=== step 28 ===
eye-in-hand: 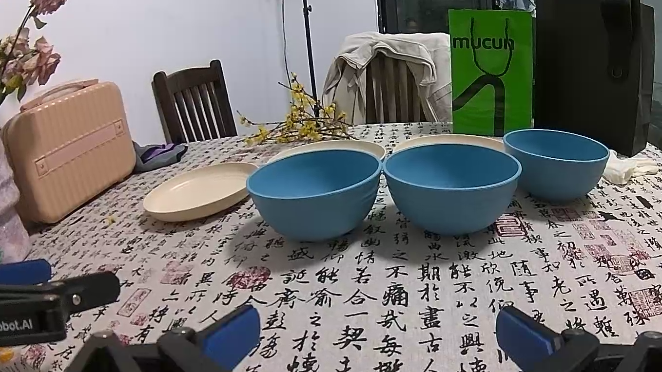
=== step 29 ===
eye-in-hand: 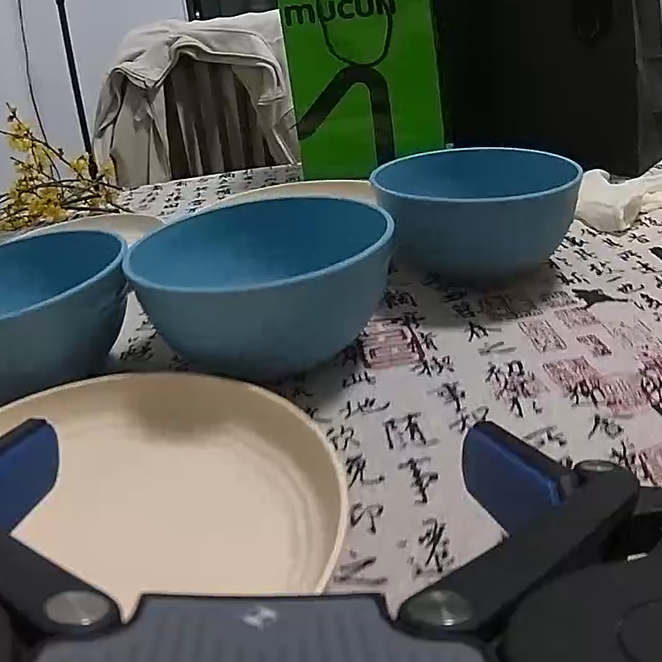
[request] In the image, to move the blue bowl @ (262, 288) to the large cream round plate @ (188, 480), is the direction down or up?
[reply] down
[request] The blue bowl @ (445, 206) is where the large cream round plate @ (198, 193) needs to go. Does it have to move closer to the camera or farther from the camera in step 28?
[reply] closer
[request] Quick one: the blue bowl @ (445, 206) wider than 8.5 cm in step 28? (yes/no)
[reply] yes
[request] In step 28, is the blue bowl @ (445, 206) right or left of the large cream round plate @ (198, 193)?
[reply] right
